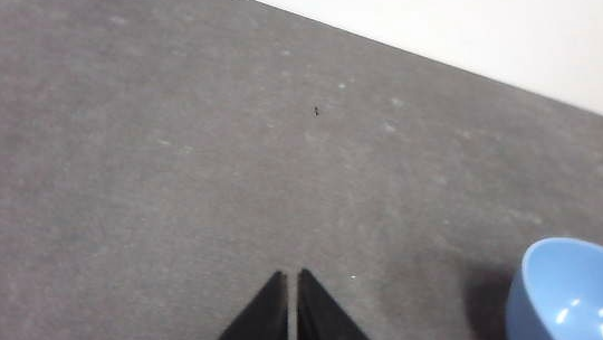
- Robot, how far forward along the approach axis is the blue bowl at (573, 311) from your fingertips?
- roughly 0.16 metres
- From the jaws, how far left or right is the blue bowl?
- right by 0.17 metres
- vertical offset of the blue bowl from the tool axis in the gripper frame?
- down by 0.12 metres
